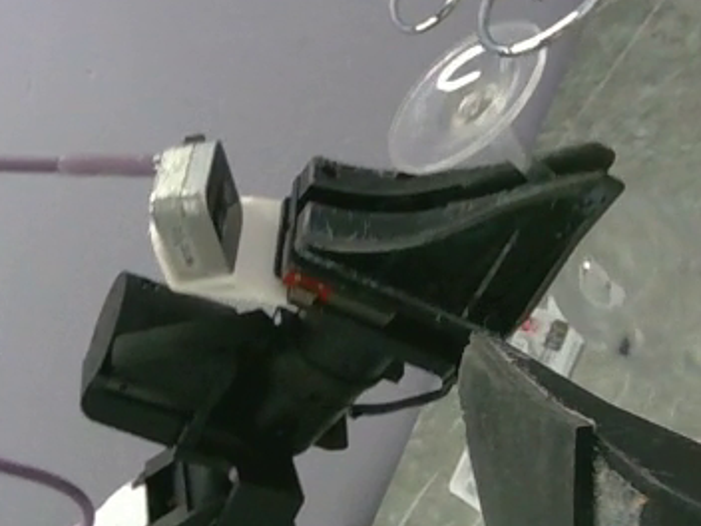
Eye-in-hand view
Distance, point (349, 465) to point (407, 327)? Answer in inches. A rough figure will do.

21 in

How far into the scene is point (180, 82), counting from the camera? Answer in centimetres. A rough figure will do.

75 cm

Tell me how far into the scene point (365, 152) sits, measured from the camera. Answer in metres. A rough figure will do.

0.83 m

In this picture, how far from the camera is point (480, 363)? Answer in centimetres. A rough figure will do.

14 cm

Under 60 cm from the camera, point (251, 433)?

Yep

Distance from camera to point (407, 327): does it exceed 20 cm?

Yep

